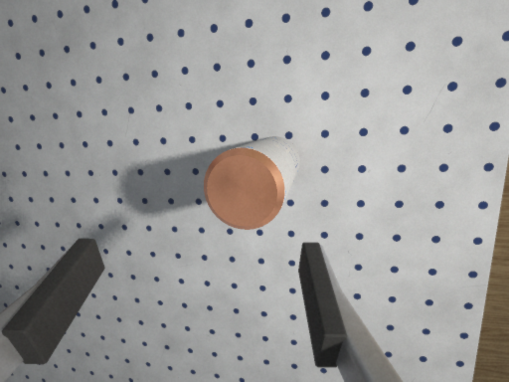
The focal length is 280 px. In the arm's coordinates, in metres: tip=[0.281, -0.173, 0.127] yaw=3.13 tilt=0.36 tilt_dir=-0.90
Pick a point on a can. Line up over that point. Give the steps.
Can: at (252, 182)
Going straight down, the gripper lands at: (242, 209)
Gap right in the image ≈ 0.006 m
Gap up in the image ≈ 0.017 m
Image right, in the arm's axes = (cos(yaw), sin(yaw)) = (cos(3.13), sin(3.13)) = (-1.000, 0.012)
Image up, in the arm's axes = (-sin(yaw), cos(yaw)) = (-0.012, -1.000)
Move = gap right · image right + gap up · image up = 0.006 · (-1.000, 0.012) + 0.017 · (-0.012, -1.000) = (-0.006, -0.017) m
New position = tip + move = (0.281, -0.173) + (-0.006, -0.017) = (0.275, -0.190) m
Length of the move = √((-0.006)² + (-0.017)²) = 0.018 m
Lined up before moving (within 0.02 m)? 0.018 < 0.02, so yes
